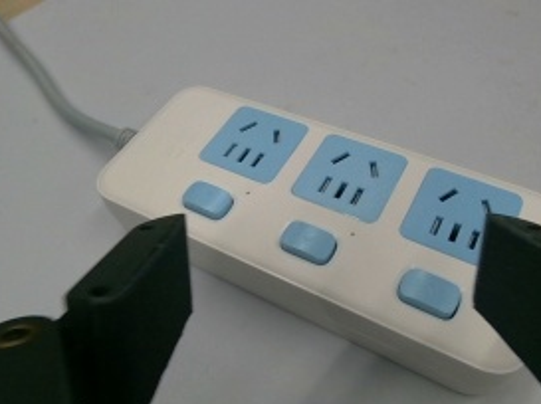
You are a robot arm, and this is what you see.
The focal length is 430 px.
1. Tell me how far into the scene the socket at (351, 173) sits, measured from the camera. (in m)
0.161
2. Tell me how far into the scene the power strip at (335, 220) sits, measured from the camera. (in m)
0.151
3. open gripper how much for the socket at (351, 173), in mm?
33
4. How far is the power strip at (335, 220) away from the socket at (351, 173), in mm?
22
